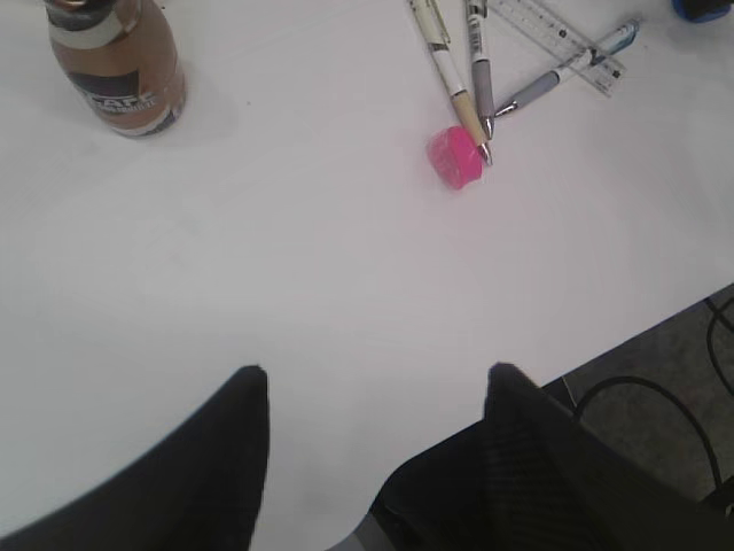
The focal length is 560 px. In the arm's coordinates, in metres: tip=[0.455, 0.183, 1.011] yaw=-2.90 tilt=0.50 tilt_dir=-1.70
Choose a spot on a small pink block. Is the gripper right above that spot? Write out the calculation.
Small pink block: at (454, 155)
Where the gripper would land: (298, 341)
Offset right in the picture ~ 0.094 m
Offset up in the picture ~ 0.120 m
Picture right, in the arm's axes = (cos(yaw), sin(yaw)) = (cos(-2.90), sin(-2.90)) = (-0.971, -0.239)
Picture up, in the arm's axes = (-sin(yaw), cos(yaw)) = (0.239, -0.971)
Move = offset right * picture right + offset up * picture up = 0.094 * (-0.971, -0.239) + 0.120 * (0.239, -0.971) = (-0.063, -0.139) m
New position = tip + move = (0.455, 0.183) + (-0.063, -0.139) = (0.392, 0.044) m
Length of the move = sqrt((-0.063)**2 + (-0.139)**2) = 0.153 m
Lined up (within 0.02 m)? 0.153 >= 0.02, so no
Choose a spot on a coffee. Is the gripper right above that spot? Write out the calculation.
Coffee: at (115, 63)
Where the gripper would land: (298, 341)
Offset right in the picture ~ -0.095 m
Offset up in the picture ~ 0.134 m
Picture right, in the arm's axes = (cos(yaw), sin(yaw)) = (cos(-2.90), sin(-2.90)) = (-0.971, -0.239)
Picture up, in the arm's axes = (-sin(yaw), cos(yaw)) = (0.239, -0.971)
Move = offset right * picture right + offset up * picture up = -0.095 * (-0.971, -0.239) + 0.134 * (0.239, -0.971) = (0.124, -0.107) m
New position = tip + move = (0.455, 0.183) + (0.124, -0.107) = (0.579, 0.076) m
Length of the move = sqrt(0.124**2 + (-0.107)**2) = 0.164 m
Lined up (within 0.02 m)? 0.164 >= 0.02, so no
